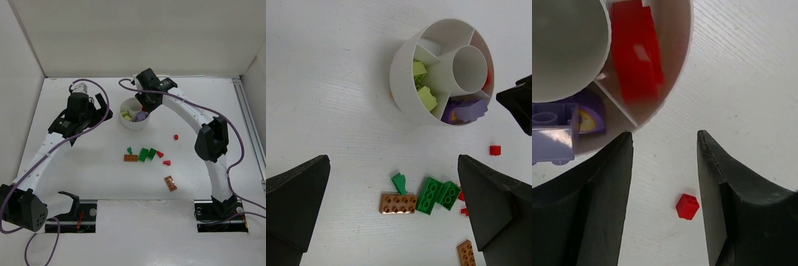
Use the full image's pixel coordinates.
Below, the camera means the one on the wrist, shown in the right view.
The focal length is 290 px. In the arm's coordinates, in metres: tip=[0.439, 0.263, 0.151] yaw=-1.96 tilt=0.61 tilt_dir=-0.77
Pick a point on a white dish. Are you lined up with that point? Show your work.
White dish: at (680, 23)
Spot straight below the gripper: (636, 81)
Error right in the picture ≈ 0.018 m
Error up in the picture ≈ 0.054 m
Picture right, in the arm's axes = (cos(yaw), sin(yaw)) = (cos(-1.96), sin(-1.96)) = (-0.379, -0.925)
Picture up, in the arm's axes = (-sin(yaw), cos(yaw)) = (0.925, -0.379)
Move = error right * picture right + error up * picture up = 0.018 * (-0.379, -0.925) + 0.054 * (0.925, -0.379) = (0.043, -0.037) m
New position = tip + move = (0.439, 0.263) + (0.043, -0.037) = (0.482, 0.226) m
Distance to move = sqrt(0.043^2 + (-0.037)^2) = 0.057 m
Lined up (within 0.02 m)? 0.057 >= 0.02, so no
